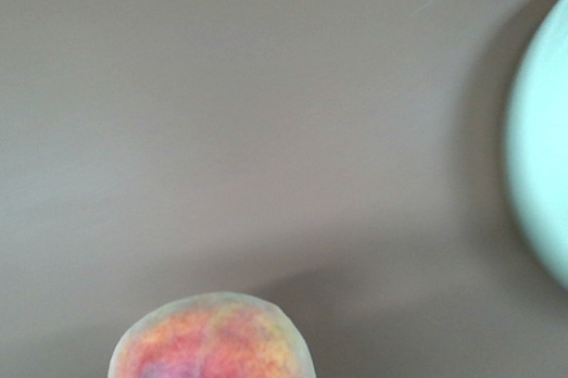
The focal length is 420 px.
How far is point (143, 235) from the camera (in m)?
0.25
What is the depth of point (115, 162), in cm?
24.3
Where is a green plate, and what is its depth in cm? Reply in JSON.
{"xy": [567, 183], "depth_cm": 26.3}
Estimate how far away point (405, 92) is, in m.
0.26
